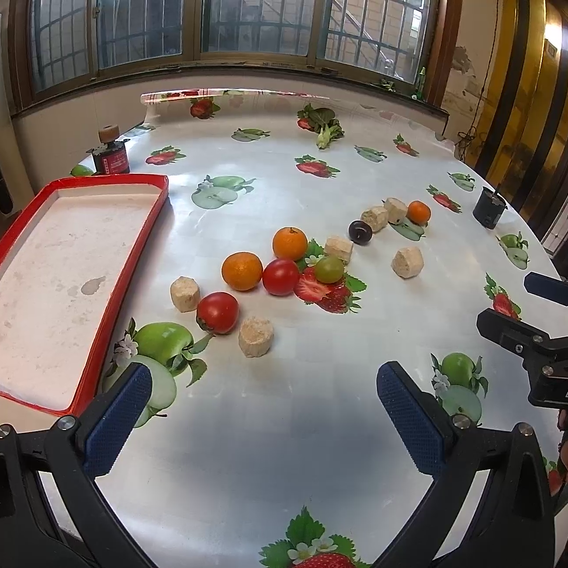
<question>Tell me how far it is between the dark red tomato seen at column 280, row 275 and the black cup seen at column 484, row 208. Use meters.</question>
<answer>0.451m</answer>
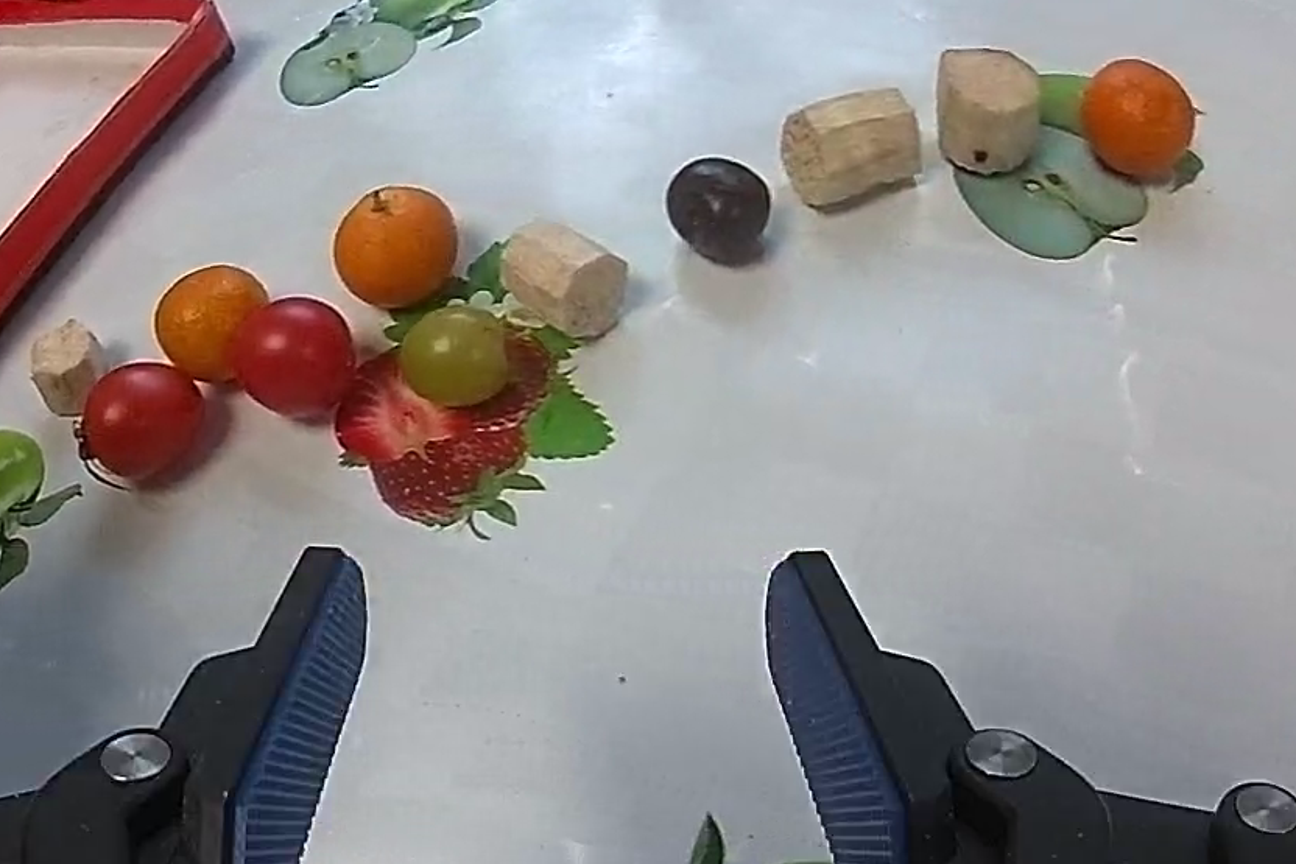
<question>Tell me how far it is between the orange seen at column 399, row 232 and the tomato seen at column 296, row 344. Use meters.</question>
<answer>0.042m</answer>
